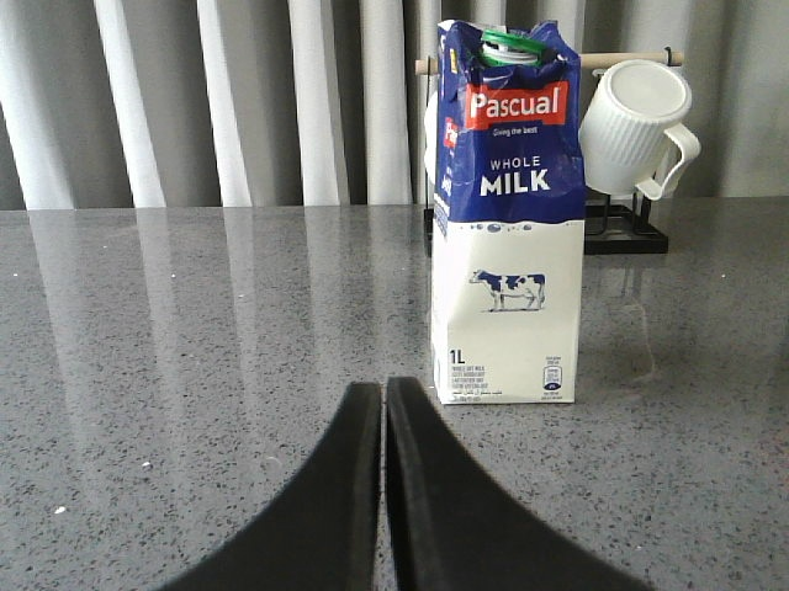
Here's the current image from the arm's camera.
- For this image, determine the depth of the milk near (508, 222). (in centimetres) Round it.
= 29
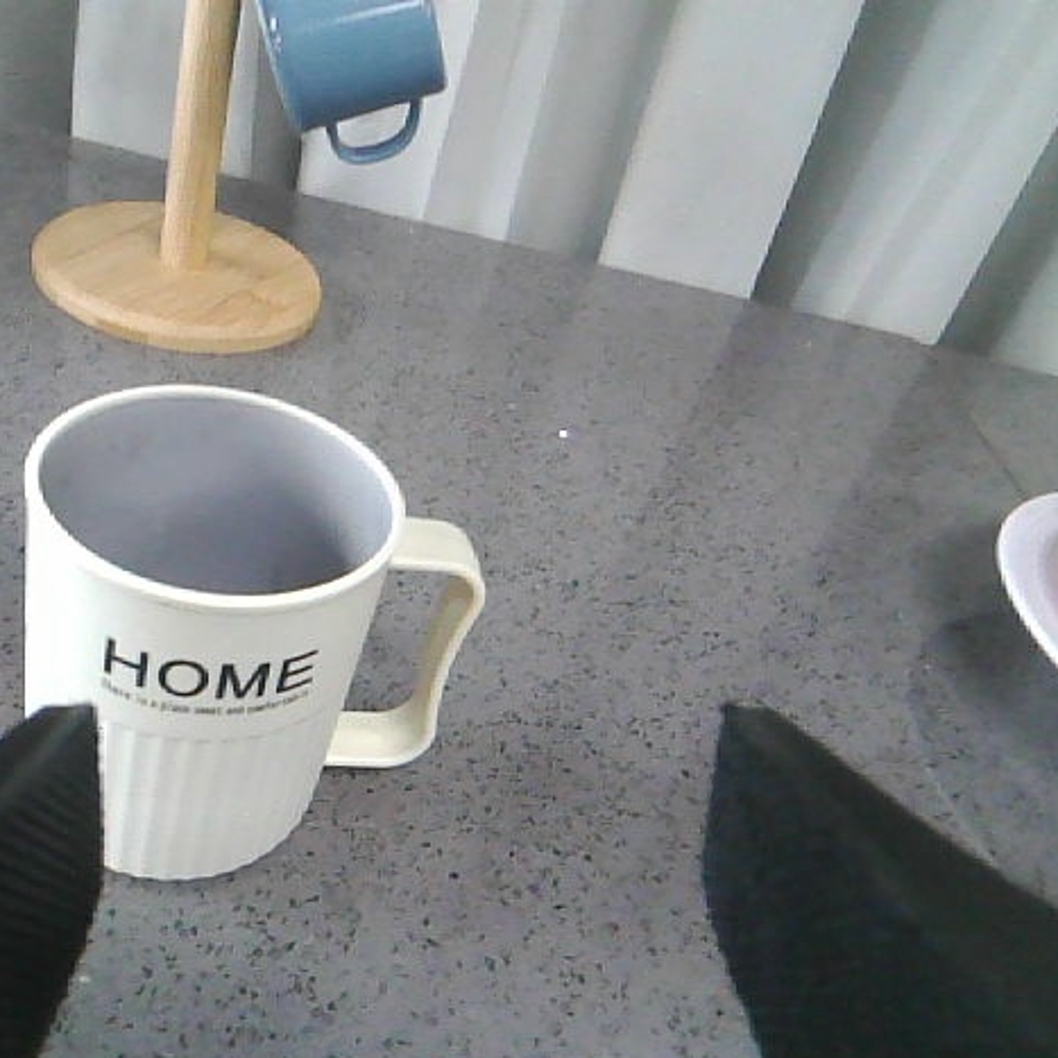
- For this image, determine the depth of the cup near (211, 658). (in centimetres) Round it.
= 22
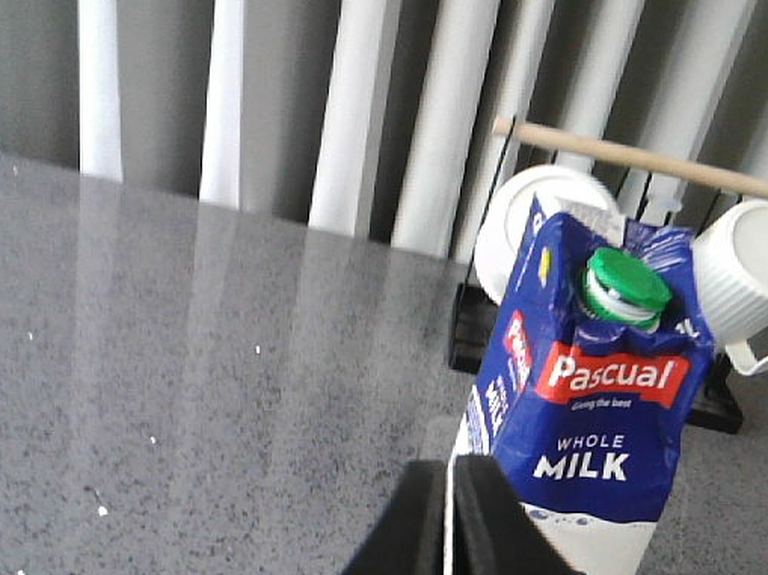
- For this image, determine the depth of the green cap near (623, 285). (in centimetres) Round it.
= 24
